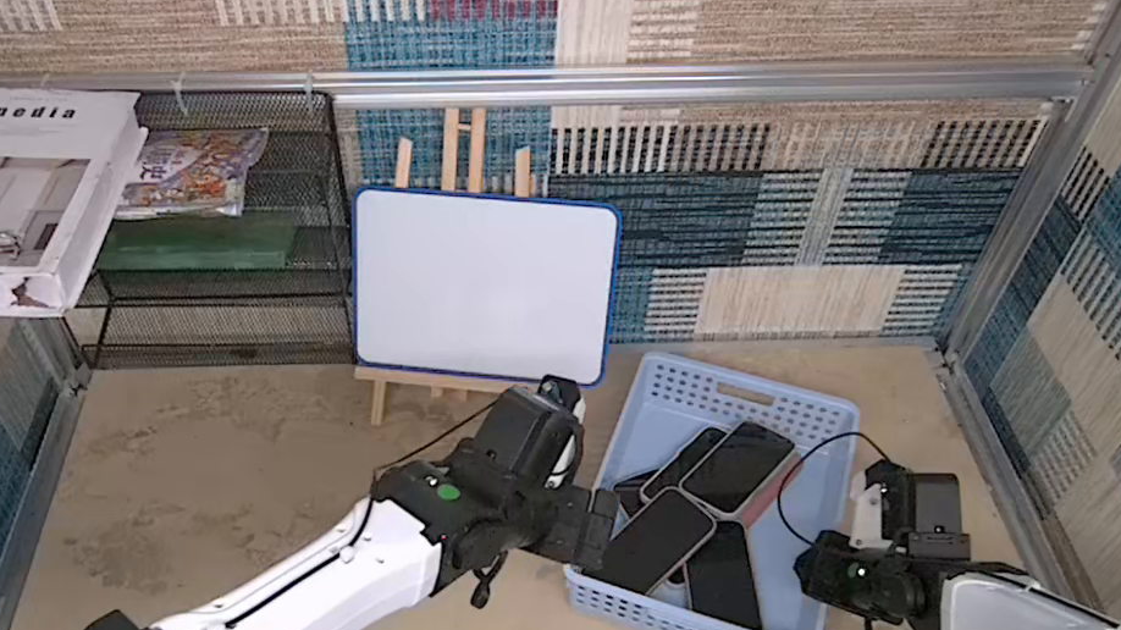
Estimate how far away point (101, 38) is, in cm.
92.0
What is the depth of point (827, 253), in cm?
116.7
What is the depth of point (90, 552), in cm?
104.2
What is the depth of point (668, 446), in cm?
112.1
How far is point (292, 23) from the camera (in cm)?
91.7
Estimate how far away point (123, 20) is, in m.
0.908
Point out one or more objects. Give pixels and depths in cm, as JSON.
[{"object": "white cardboard box", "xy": [5, 199], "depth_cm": 76.6}, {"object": "green flat board", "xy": [266, 241], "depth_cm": 102.9}, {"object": "colourful snack packet", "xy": [202, 173], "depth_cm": 85.8}, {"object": "black wire mesh shelf", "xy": [268, 286], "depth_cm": 117.0}]
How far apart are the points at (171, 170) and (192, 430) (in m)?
0.386
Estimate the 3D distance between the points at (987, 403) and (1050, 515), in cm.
18.8
